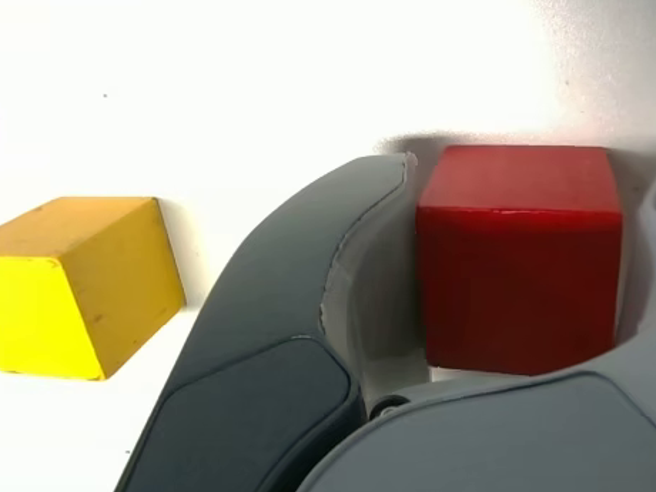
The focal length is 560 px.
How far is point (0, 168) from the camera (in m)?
0.185
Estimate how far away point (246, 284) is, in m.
0.086
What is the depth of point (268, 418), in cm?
6.5
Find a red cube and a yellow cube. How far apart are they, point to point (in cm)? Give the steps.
Red cube: pixel (519, 255), depth: about 11.2 cm
Yellow cube: pixel (66, 283), depth: about 14.3 cm
Offset across the image: about 11.2 cm
Depth offset = 14.3 - 11.2 = 3.1 cm
Straight-line distance = sqrt(offset across the image^2 + depth offset^2) = sqrt(11.2^2 + 3.1^2) = 11.6 cm
